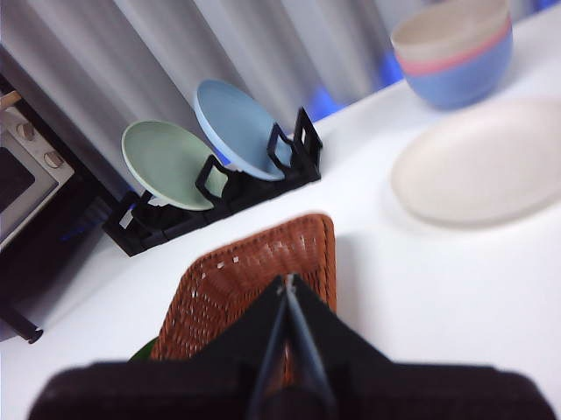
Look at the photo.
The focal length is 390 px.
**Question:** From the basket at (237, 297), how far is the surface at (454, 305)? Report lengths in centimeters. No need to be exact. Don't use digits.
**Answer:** twenty-four centimetres

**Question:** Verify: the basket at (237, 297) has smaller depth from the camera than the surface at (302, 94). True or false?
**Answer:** true

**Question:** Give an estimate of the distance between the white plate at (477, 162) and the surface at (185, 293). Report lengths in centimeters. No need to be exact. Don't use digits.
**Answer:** thirty-seven centimetres

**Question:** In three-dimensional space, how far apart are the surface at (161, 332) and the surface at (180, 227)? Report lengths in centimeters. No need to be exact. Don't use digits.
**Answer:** thirty-one centimetres

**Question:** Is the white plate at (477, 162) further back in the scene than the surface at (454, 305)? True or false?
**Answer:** true

